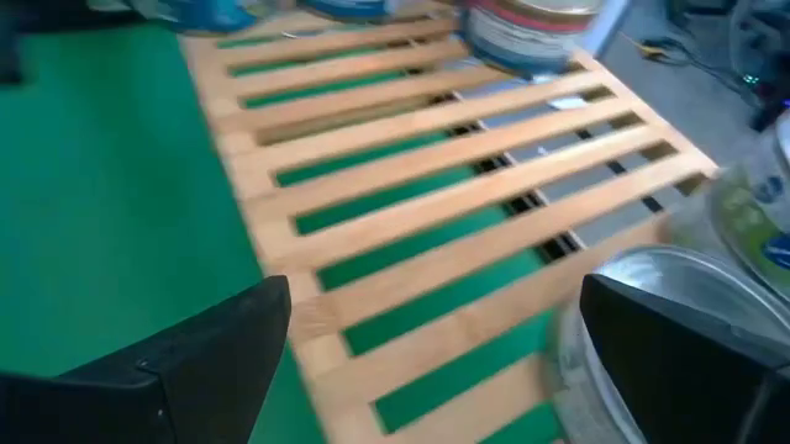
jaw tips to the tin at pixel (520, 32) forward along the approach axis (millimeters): 157
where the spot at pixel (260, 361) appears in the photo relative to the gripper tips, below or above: below
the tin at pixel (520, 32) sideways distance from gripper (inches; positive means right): +2.3
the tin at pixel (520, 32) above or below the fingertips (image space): above
